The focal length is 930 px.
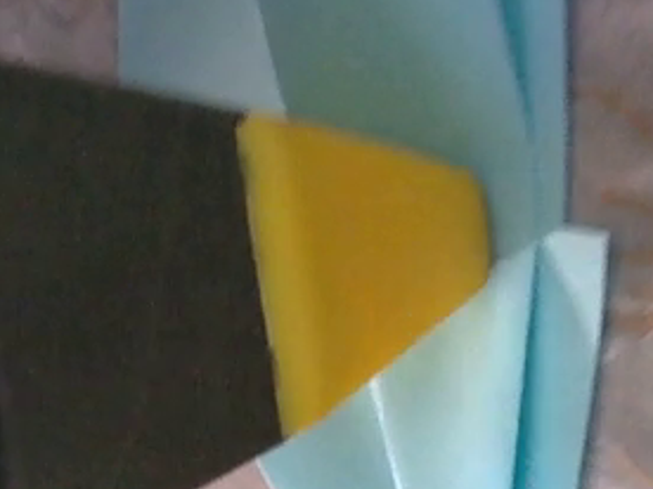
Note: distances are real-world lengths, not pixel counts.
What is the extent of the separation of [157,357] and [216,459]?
0.042ft

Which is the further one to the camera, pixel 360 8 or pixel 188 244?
pixel 360 8

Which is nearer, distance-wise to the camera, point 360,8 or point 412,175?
point 412,175

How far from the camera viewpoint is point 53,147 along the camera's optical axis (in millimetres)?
93

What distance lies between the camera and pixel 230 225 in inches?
3.76

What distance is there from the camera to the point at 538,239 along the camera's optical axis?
120mm

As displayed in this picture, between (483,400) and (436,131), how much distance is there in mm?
37

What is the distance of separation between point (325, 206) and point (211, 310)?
0.054 ft

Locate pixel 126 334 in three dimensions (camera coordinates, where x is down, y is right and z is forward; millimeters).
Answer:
(9, -21, 95)

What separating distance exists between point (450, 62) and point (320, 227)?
4.0 centimetres

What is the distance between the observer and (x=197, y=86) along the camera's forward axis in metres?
0.167

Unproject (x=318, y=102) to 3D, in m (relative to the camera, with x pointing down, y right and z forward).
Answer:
(-0.021, -0.002, 0.146)

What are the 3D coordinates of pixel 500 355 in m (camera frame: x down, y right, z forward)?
(0.015, 0.023, 0.125)

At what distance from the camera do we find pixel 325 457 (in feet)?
0.495

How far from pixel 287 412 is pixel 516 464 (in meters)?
0.041

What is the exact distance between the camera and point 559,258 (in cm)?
11.8

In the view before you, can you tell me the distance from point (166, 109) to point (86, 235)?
1.5 cm

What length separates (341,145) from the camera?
0.102 metres

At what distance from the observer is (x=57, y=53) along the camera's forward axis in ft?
0.659

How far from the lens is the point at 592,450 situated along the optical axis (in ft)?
0.382
